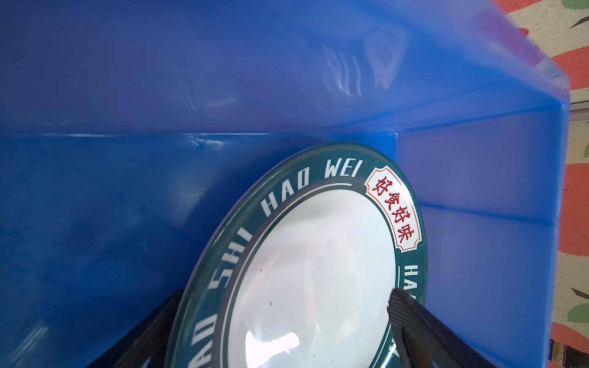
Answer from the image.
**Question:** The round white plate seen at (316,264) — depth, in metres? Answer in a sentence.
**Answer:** The round white plate seen at (316,264) is at a depth of 0.122 metres.

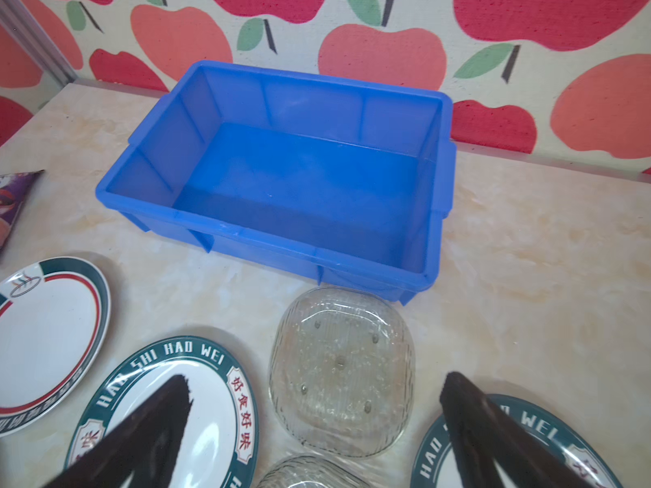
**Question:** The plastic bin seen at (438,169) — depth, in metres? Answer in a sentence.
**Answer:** The plastic bin seen at (438,169) is at a depth of 0.286 metres.

